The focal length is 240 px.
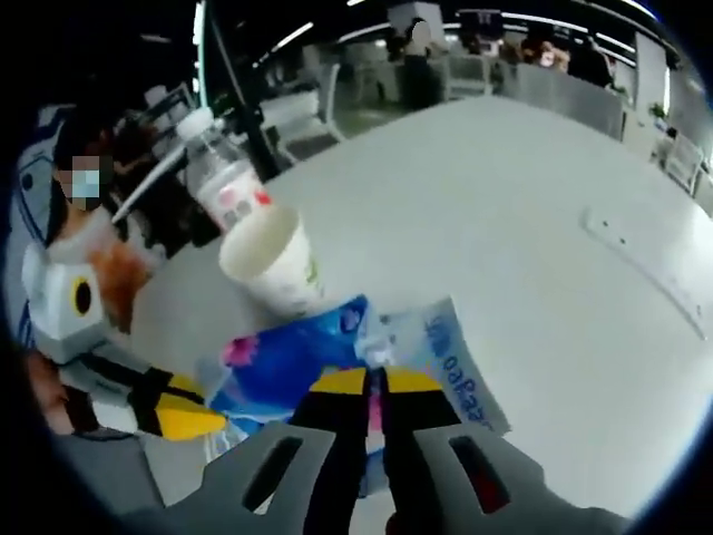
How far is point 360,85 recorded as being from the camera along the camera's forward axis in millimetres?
3016

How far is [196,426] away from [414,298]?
0.602ft

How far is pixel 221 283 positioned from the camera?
246mm

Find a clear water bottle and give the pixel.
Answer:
(222,178)

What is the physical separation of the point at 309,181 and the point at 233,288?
0.686 feet

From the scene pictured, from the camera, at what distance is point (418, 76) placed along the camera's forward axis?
2415 mm

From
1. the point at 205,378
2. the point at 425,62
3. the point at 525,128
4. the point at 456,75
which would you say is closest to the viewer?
the point at 205,378

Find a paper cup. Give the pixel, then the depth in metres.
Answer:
(272, 262), 0.133 metres

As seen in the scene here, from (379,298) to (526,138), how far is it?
1.434ft

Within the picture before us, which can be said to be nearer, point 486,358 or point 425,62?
point 486,358

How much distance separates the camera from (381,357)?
122 millimetres

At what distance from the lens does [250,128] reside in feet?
1.354

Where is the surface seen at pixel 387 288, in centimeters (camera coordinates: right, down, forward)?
(1.7, 2.2, 19.5)

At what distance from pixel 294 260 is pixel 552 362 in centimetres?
19.2

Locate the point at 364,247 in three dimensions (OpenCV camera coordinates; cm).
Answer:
(-0.2, -1.3, 23.1)

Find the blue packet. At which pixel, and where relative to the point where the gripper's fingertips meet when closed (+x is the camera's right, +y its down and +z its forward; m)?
[284,362], offset (-0.068, 0.015, 0.019)

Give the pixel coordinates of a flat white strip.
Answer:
[646,268]

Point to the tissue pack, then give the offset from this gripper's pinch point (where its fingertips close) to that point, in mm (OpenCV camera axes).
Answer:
(451,362), offset (39, 5, -2)

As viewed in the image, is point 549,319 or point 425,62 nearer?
point 549,319

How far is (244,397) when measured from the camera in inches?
4.90

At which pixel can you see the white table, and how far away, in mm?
[524, 191], 240 mm

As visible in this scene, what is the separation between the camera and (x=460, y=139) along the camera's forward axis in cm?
36.3

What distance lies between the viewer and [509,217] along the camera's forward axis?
0.217 metres
